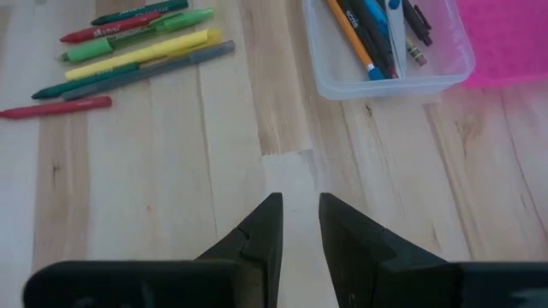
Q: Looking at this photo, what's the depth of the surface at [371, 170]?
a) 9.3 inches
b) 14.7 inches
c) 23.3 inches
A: a
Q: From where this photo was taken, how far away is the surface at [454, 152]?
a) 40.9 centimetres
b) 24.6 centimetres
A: b
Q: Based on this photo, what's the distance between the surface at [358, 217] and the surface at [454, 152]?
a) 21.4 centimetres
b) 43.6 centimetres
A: a
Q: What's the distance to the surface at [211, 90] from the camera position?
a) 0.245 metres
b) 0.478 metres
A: a
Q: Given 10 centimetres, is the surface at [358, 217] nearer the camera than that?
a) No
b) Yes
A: b
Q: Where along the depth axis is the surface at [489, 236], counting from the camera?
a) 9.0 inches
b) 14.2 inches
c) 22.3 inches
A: a
